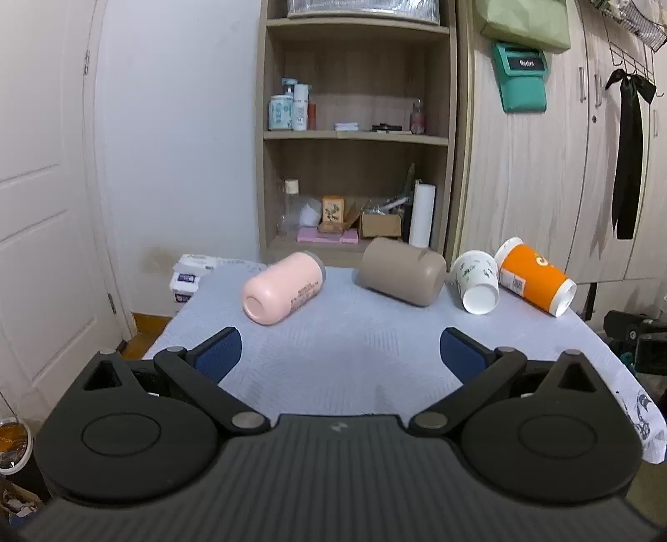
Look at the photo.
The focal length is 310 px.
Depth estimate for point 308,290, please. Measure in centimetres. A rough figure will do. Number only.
38
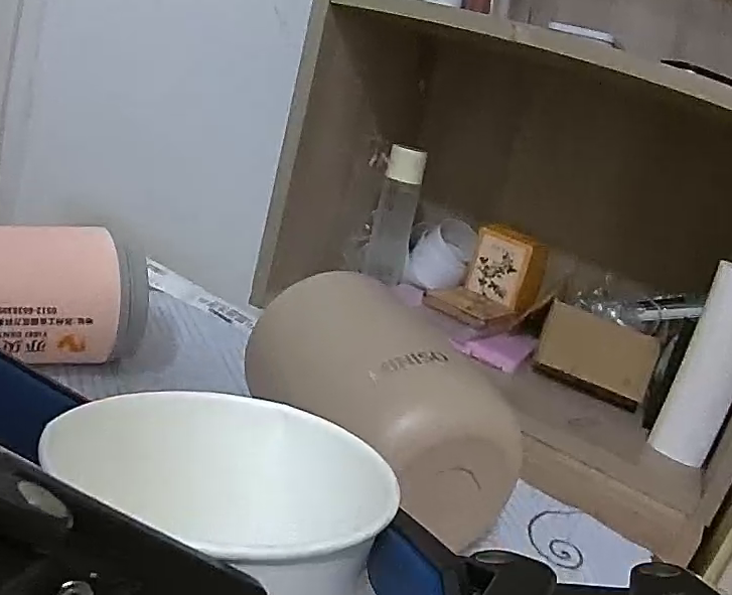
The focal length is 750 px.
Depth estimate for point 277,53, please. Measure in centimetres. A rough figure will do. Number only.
110
